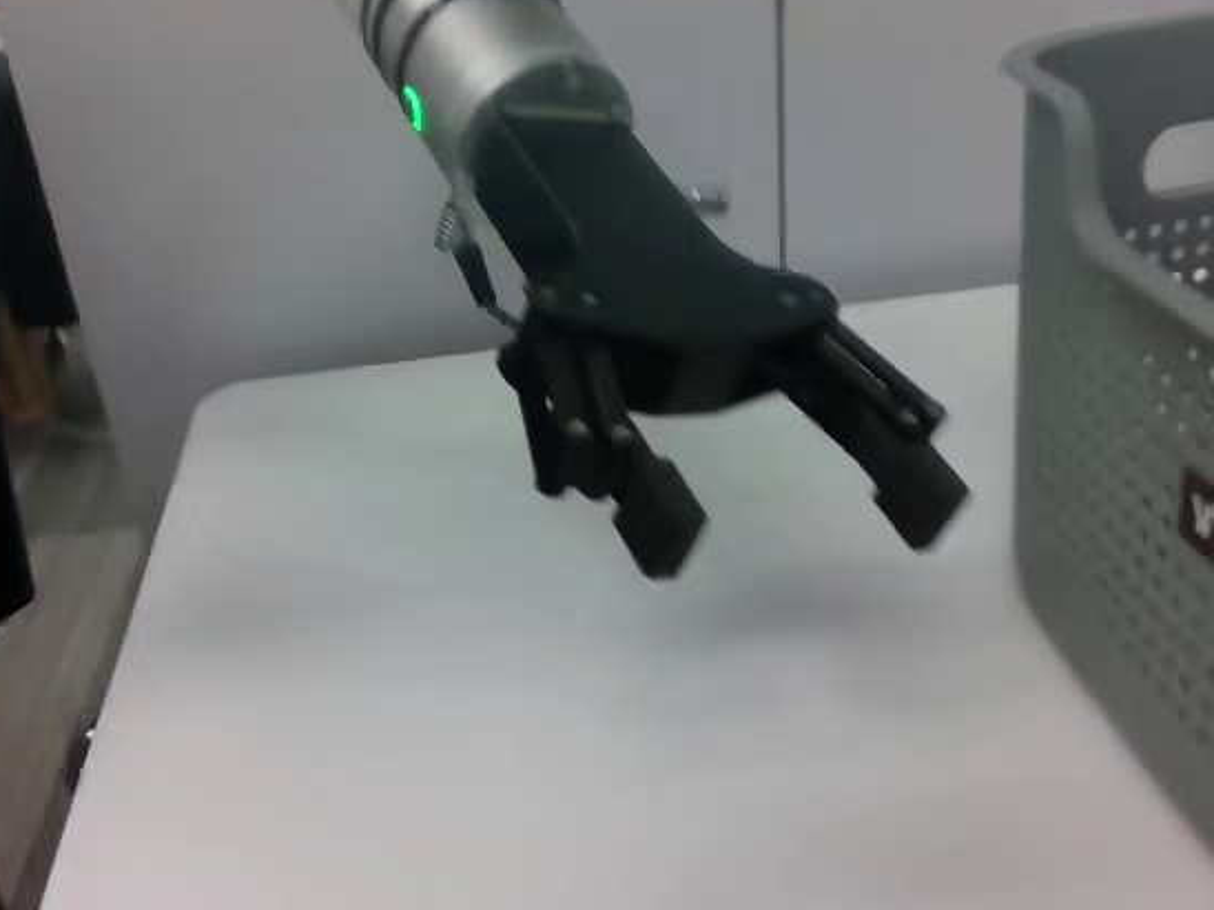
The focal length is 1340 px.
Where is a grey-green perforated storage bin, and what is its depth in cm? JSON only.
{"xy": [1117, 255], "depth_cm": 36.4}
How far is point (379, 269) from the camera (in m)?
0.739
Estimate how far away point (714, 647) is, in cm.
47.8
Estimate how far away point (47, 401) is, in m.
2.420
